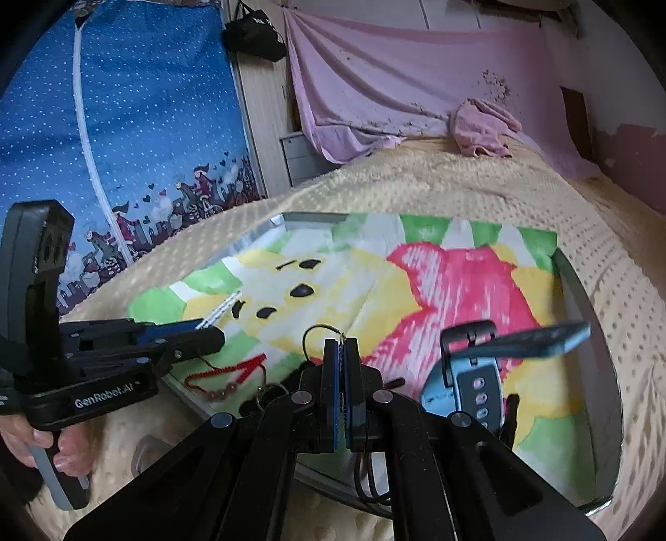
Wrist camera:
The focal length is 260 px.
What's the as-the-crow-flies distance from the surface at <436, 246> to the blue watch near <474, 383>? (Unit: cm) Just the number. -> 19.3
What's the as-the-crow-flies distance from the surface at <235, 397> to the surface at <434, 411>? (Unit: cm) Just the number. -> 12.1
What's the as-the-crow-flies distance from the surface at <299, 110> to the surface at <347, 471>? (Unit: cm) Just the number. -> 154.6
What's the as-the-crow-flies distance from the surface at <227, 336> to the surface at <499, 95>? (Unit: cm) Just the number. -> 168.4
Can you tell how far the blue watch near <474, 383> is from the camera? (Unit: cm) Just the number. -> 7.5
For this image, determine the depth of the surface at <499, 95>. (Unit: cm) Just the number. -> 93.8
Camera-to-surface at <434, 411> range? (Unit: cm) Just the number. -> 10.8
